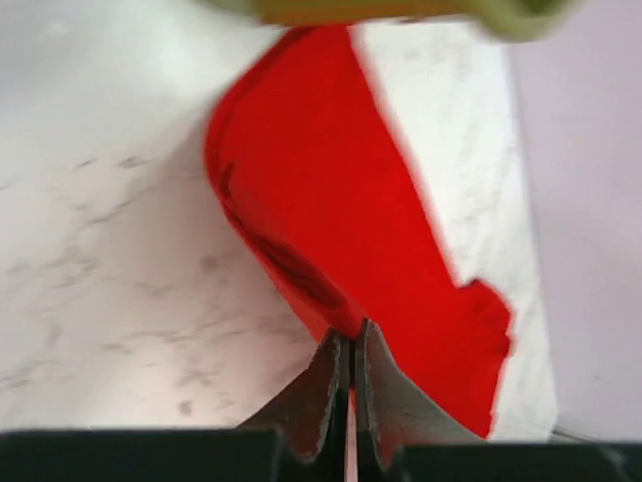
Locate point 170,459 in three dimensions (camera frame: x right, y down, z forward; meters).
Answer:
(-0.009, 0.014, 0.033)

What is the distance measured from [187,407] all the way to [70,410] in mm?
69

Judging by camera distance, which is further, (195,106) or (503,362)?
(503,362)

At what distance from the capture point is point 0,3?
8.64 inches

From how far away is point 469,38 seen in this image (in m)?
0.510

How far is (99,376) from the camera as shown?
270mm

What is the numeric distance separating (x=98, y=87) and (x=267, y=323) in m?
0.173

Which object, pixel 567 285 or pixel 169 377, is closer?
pixel 169 377

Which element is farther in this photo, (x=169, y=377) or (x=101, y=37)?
(x=169, y=377)

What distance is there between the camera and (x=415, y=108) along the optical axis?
17.82 inches

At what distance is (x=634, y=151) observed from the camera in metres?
0.559

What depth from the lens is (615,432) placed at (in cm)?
91.8

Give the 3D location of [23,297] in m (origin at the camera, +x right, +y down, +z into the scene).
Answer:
(-0.129, 0.025, 0.239)

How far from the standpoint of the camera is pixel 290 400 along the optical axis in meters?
0.089

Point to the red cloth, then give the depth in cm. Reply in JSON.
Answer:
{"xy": [323, 210], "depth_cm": 37.6}

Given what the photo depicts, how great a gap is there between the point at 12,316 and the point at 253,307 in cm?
13.9

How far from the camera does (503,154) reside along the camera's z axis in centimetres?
60.9

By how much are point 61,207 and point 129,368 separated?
0.090 meters
